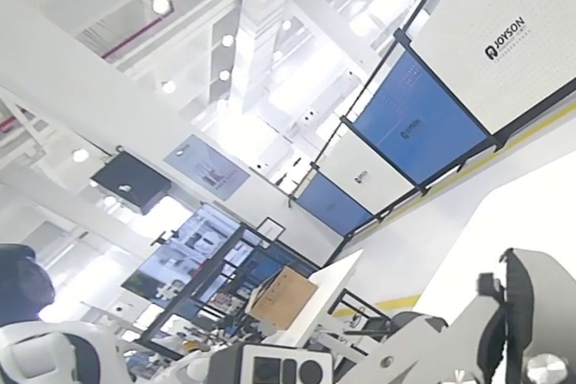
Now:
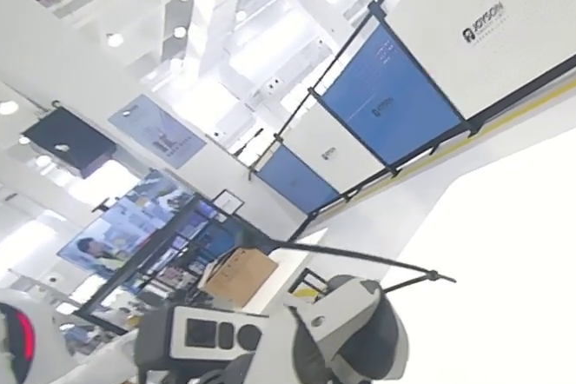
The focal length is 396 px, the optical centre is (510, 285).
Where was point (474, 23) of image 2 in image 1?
[496, 40]
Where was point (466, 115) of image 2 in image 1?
[491, 130]
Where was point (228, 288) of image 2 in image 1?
[272, 312]
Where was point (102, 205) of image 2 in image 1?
[160, 238]
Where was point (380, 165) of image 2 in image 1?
[410, 185]
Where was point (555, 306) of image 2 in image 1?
out of view
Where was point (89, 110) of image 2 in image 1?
[148, 152]
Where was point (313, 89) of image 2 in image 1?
[345, 117]
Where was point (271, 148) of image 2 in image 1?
[308, 175]
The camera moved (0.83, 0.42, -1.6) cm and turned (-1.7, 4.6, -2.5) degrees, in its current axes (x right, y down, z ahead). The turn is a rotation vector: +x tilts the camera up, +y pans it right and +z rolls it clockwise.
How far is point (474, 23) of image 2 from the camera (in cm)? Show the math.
In image 1: (496, 40)
Lens distortion: small
With the camera's turn undone = (496, 40) rotated by (1.7, -4.6, 2.5) degrees = (475, 21)
Shift in y = 21 - 23 = -2 px, too small to triangulate
Depth: about 229.7 cm
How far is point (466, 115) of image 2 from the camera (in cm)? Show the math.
In image 1: (491, 130)
Lens distortion: small
With the camera's turn undone = (491, 130) rotated by (1.7, -4.6, 2.5) degrees = (466, 114)
Shift in y = 114 - 115 = -1 px, too small to triangulate
Depth: about 282.1 cm
